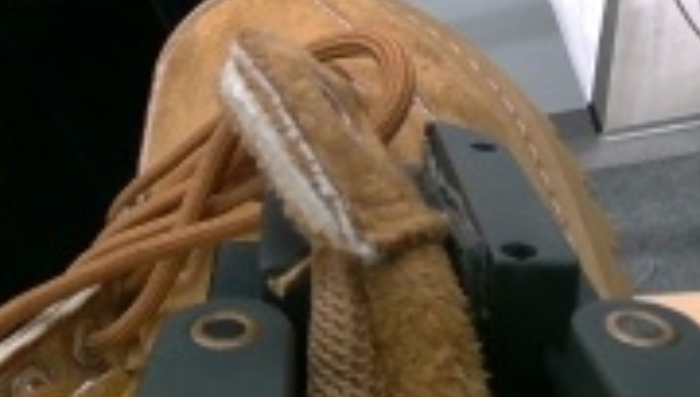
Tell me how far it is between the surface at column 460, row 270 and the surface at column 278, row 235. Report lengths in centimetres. ~2.0 centimetres
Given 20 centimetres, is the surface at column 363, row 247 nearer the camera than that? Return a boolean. true
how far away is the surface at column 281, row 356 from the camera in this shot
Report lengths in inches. Roughly 2.9 inches from the viewpoint.
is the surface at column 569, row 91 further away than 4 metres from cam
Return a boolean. false
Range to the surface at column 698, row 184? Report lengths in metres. It's about 1.587 metres away.
